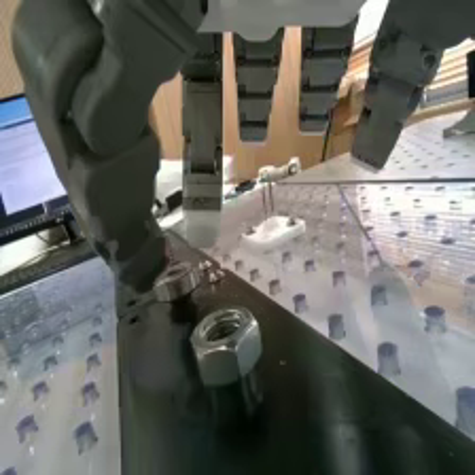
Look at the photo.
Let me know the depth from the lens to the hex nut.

The camera sees the hex nut at a depth of 7.6 centimeters.

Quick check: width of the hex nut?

The estimated width of the hex nut is 1.8 centimeters.

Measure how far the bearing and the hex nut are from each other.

distance from the bearing to the hex nut is roughly 6.5 centimeters

